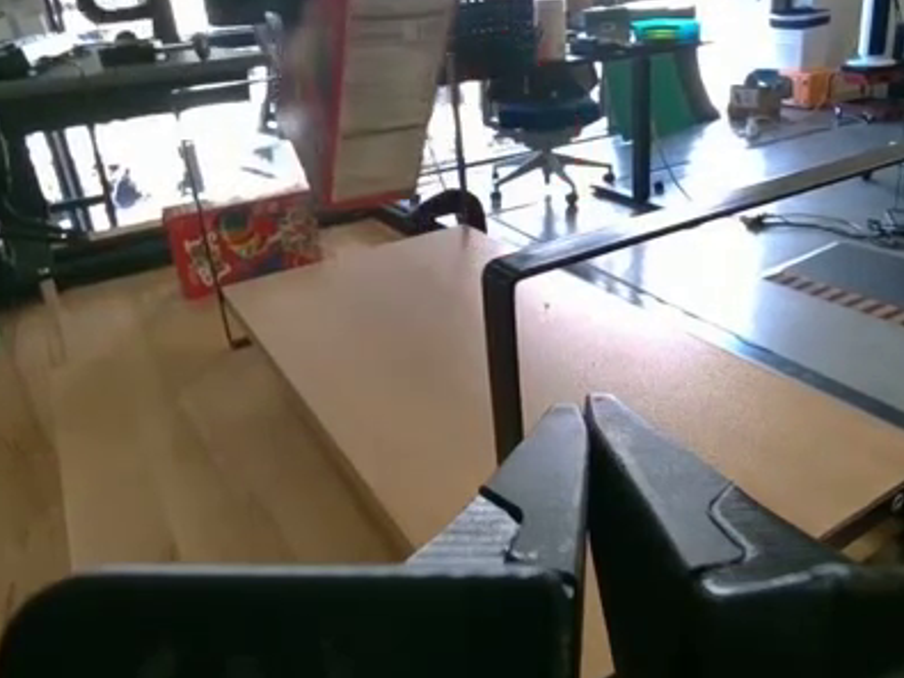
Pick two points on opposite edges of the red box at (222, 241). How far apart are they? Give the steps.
Real span ≈ 12.0 cm
Edges: (171, 255), (313, 218)
Apparent span = √((313 - 171)² + (255 - 218)²) = 147 px
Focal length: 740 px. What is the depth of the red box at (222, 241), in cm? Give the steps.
Distance from the camera = focal length · real span / apparent span = 740 · 12.0 / 147 = 60.4 cm
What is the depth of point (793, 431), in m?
0.322
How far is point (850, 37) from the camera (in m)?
5.223
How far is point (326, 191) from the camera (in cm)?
29.3
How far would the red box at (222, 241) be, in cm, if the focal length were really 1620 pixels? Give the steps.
Distance from the camera = focal length · real span / apparent span = 1620 · 12.0 / 147 = 132.2 cm
